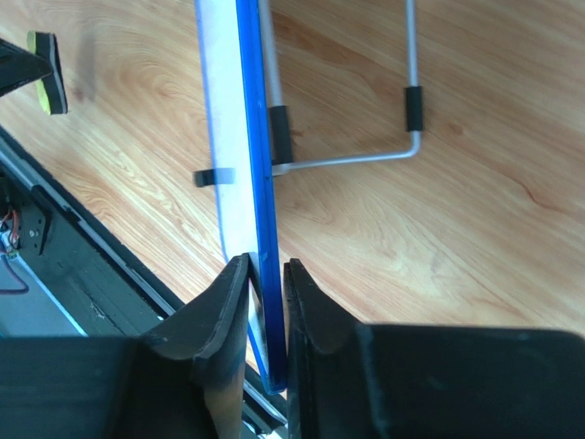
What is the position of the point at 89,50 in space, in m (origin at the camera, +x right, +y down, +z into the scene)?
(-0.206, -0.172, 0.381)

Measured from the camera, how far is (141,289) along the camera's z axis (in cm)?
42.4

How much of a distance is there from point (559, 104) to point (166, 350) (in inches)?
9.20

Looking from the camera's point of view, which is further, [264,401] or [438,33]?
[264,401]

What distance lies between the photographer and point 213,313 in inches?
3.55

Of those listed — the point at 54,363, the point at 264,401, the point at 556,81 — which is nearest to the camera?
the point at 54,363

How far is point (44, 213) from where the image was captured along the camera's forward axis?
470mm

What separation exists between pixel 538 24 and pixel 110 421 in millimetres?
257

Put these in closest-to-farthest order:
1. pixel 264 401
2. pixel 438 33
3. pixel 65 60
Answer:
1. pixel 438 33
2. pixel 264 401
3. pixel 65 60

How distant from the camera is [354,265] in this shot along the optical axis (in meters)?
0.29

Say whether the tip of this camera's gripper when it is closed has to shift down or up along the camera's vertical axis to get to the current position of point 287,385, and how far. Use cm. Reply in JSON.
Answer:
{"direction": "down", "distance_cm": 3.0}

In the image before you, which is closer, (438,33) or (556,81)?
(556,81)

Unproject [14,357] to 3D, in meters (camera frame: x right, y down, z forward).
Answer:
(-0.024, 0.012, 0.032)

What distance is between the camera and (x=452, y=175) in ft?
0.81

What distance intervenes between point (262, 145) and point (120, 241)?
36.5 centimetres

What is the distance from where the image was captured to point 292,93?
0.28 m

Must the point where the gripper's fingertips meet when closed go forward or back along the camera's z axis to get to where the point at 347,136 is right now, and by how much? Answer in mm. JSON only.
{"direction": "forward", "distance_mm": 123}

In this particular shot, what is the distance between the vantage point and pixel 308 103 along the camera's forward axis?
0.28 meters

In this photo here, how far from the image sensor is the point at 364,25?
25.1 cm

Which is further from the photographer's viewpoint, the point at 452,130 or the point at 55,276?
the point at 55,276

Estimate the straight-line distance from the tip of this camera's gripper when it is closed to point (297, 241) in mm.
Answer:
161

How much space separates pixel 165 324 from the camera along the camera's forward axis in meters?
0.08

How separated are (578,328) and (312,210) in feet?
0.57

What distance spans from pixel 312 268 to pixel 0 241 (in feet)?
1.62

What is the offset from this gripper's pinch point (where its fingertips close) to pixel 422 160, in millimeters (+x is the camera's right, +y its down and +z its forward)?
(92, -54, 103)

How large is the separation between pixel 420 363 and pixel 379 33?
254 millimetres

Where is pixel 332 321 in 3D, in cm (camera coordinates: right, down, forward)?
(0.8, 2.2, 8.6)
